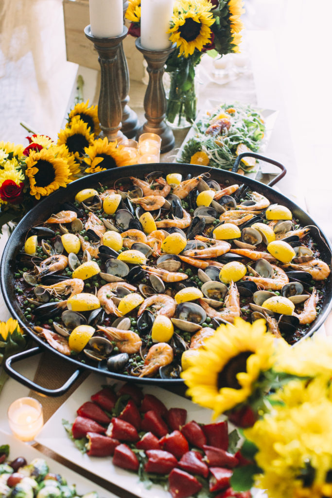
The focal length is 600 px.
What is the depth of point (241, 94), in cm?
201.5
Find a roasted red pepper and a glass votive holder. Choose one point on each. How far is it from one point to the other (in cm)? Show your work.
Roasted red pepper: pixel (219, 457), depth ≈ 97.7 cm
Glass votive holder: pixel (25, 418), depth ≈ 102.5 cm
Offset in the image plane ≈ 33.1 cm
Depth offset = 102.5 - 97.7 = 4.8 cm
Straight-line distance = √(offset in the image plane² + depth offset²) = √(33.1² + 4.8²) = 33.4 cm
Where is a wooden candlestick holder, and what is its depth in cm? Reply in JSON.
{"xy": [109, 84], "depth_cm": 145.8}
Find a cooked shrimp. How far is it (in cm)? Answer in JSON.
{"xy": [210, 250], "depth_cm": 126.8}
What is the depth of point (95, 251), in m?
1.282
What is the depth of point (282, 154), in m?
1.739
